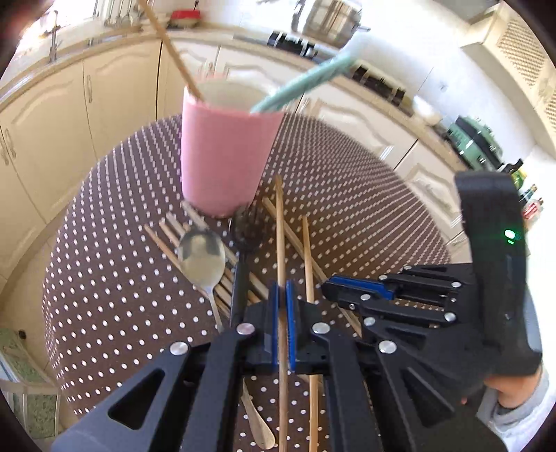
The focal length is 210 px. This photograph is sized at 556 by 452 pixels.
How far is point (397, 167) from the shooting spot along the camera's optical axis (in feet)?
2.15

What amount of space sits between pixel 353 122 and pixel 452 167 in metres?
0.39

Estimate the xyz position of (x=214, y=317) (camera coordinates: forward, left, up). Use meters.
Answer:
(0.151, 0.050, -0.066)

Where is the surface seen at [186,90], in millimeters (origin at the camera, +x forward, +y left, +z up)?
(123, 70, 106)

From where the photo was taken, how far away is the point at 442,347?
0.211ft

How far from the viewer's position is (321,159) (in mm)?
321

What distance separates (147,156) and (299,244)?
21.4 centimetres

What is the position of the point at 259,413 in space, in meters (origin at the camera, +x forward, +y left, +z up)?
(0.117, 0.015, -0.134)

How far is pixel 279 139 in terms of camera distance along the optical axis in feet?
1.05

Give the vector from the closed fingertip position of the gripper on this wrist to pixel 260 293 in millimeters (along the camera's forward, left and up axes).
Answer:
(42, 16, -15)

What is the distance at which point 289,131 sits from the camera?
34.5 cm

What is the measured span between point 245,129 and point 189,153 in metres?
0.05

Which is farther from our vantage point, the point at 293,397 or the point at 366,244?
the point at 366,244

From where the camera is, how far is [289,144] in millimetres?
319

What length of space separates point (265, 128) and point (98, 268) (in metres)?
0.18

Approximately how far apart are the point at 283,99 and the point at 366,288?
149 mm

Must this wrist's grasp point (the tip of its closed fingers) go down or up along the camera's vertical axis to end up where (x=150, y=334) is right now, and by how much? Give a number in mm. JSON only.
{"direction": "down", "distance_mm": 41}

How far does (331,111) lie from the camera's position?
63.5cm

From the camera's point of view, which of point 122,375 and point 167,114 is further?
point 167,114

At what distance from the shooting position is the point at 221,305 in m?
0.16

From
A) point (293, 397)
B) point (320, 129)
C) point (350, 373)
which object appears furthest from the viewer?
point (320, 129)

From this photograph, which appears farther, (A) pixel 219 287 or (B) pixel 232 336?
(A) pixel 219 287

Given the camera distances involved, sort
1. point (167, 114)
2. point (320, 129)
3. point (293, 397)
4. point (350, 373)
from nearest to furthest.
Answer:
point (350, 373) < point (293, 397) < point (320, 129) < point (167, 114)

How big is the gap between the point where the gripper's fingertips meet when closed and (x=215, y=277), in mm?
61

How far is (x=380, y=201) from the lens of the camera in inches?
12.27

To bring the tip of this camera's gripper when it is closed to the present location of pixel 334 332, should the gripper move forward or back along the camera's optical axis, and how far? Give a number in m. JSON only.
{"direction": "back", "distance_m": 0.055}

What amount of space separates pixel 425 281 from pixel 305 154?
0.833 ft
